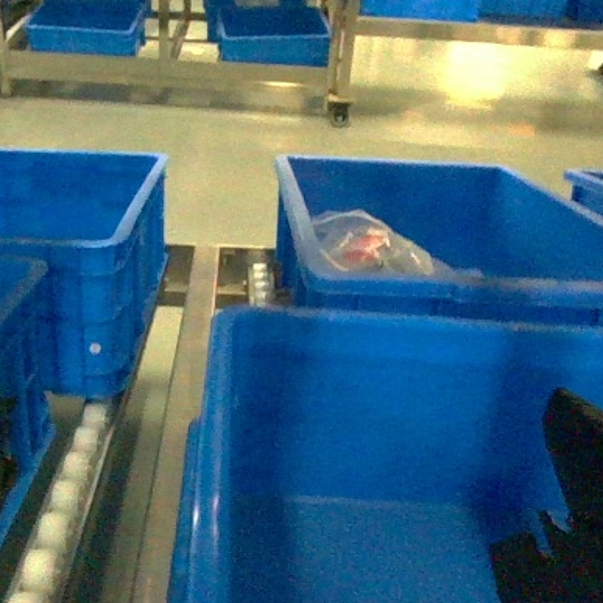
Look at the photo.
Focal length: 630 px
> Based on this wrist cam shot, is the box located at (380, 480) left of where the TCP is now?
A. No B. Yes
A
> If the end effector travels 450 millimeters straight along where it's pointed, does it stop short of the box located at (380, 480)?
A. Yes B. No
B
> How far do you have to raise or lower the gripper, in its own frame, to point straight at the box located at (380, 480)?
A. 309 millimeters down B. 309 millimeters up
A
